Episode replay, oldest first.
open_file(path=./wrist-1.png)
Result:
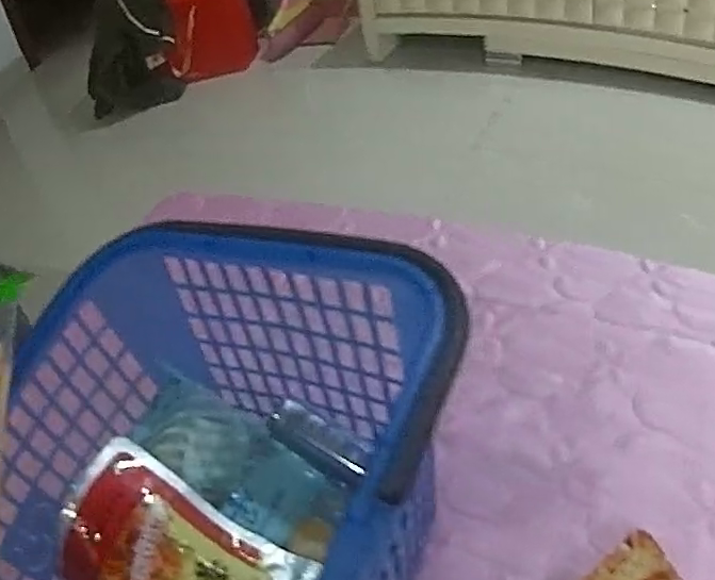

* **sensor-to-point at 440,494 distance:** 0.272 m
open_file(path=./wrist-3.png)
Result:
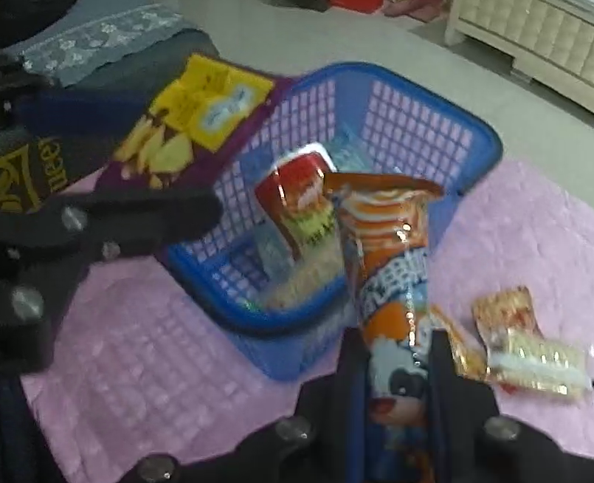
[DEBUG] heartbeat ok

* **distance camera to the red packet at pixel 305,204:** 0.357 m
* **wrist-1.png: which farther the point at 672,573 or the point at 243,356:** the point at 243,356
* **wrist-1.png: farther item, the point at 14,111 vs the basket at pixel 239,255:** the point at 14,111
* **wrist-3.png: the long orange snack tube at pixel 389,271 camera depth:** 0.104 m
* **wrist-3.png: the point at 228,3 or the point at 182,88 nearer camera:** the point at 182,88
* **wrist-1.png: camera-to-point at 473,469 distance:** 0.277 m
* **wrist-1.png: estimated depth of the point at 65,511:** 0.228 m
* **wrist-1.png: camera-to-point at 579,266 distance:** 0.352 m
